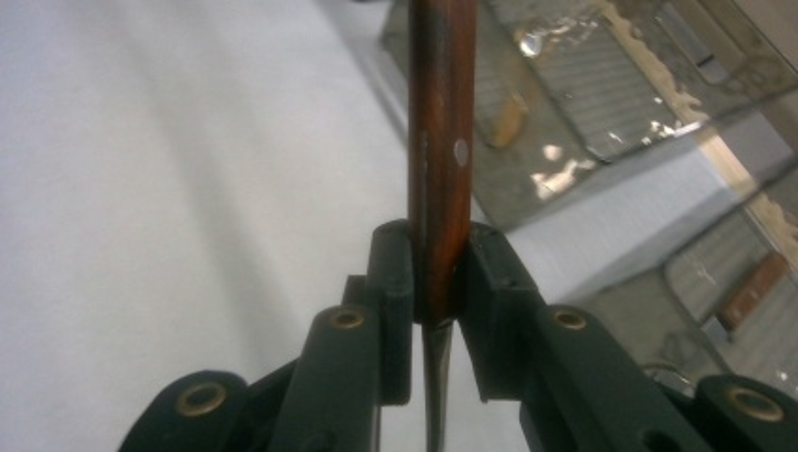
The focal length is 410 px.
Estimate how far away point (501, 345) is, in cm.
7.5
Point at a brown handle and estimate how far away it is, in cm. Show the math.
Pixel: (433, 228)
Edges: (409, 162), (471, 162)
Size in the image = 471 - 409 = 62 px
Real size ≈ 1.3 cm
Depth = focal length · real size / size in the image = 410 · 1.3 / 62 = 8.6 cm
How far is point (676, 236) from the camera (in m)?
0.287
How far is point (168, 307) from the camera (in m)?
0.155
